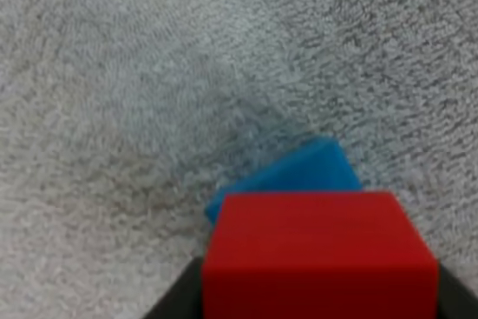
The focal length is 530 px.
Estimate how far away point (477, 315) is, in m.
0.08
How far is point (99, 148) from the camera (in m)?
0.15
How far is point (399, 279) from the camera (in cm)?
8.7
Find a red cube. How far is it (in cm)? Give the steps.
Pixel: (305, 269)
Endpoints: (203, 269), (438, 269)
Span in the image = 438 - 203 = 235 px
Actual span ≈ 3.8 cm
Distance from the camera = focal length · actual span / span in the image = 530 · 3.8 / 235 = 8.6 cm
